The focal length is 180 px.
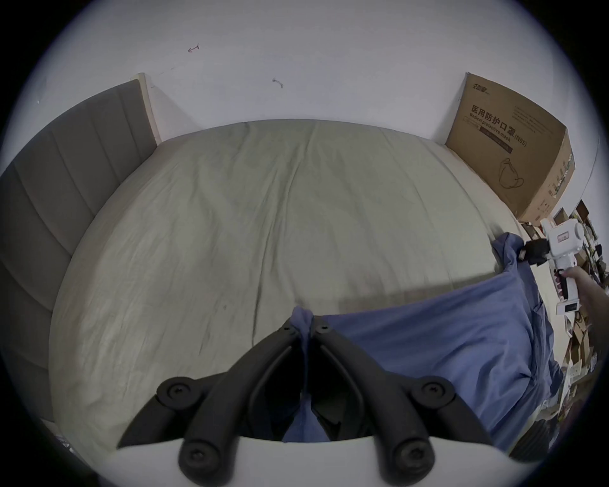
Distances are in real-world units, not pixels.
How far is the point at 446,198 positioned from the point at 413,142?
1.387ft

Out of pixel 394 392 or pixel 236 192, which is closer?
pixel 394 392

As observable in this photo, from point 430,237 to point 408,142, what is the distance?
1.830 feet

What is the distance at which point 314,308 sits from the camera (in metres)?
0.18

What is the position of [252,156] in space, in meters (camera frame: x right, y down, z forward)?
(-0.126, -0.212, 0.393)

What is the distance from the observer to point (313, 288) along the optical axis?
19.8cm

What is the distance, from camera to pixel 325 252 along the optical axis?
229 mm

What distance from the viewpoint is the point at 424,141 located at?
647mm

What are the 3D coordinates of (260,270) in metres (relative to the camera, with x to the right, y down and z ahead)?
(-0.052, 0.031, 0.210)

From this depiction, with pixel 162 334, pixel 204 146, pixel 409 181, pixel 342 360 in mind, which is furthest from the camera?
pixel 204 146

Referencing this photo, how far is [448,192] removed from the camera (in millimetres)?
358

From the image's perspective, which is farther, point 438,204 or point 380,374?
point 438,204

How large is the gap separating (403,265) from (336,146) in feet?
1.25

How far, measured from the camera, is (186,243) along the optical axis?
0.751 feet

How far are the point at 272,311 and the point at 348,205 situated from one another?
0.20 m

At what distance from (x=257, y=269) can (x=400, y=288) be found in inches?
6.96

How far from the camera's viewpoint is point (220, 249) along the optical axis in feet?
0.74

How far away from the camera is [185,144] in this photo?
0.50 m

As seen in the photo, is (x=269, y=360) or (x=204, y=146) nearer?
(x=269, y=360)

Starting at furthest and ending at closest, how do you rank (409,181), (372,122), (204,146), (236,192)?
(372,122) → (204,146) → (409,181) → (236,192)

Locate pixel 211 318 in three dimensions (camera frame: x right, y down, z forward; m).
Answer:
(-0.101, 0.081, 0.169)

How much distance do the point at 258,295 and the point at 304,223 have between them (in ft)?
0.40

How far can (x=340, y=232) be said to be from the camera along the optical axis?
0.823 feet
